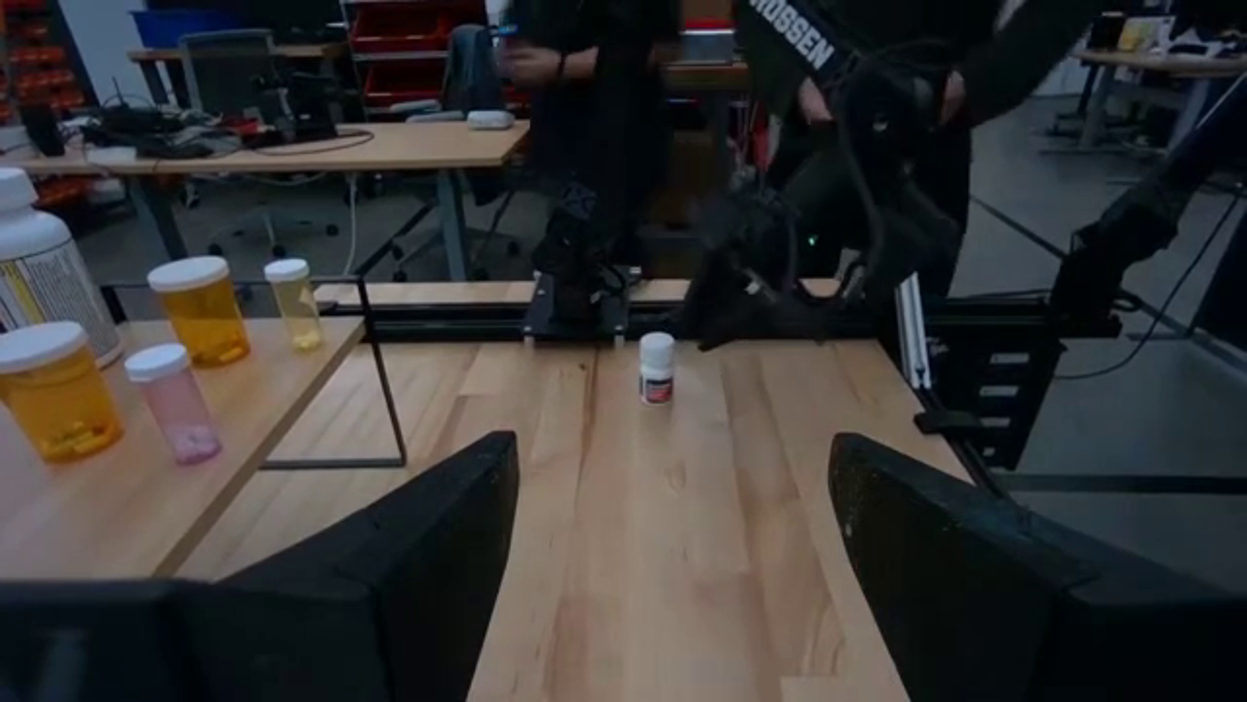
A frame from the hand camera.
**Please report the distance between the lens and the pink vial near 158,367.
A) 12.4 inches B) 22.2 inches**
A

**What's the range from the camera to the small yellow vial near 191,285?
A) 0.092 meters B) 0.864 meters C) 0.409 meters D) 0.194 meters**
C

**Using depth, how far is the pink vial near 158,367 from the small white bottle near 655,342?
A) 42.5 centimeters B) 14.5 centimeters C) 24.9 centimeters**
A

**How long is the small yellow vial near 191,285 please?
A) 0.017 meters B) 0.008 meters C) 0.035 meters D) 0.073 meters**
D

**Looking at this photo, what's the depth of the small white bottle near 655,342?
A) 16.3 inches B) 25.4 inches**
B

